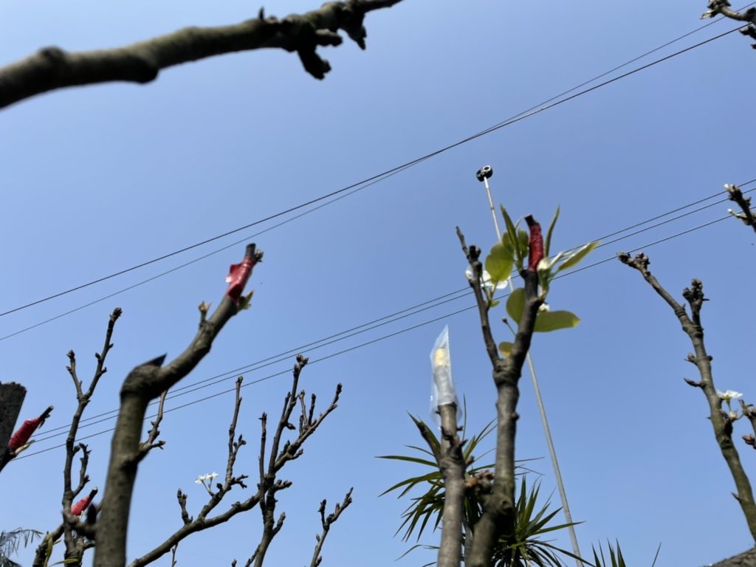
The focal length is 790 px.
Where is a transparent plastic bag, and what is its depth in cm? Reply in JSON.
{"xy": [442, 376], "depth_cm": 89.1}
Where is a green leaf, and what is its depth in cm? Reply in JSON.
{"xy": [549, 233], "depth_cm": 87.6}
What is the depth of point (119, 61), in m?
0.678
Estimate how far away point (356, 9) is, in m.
0.898
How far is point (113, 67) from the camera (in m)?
0.676
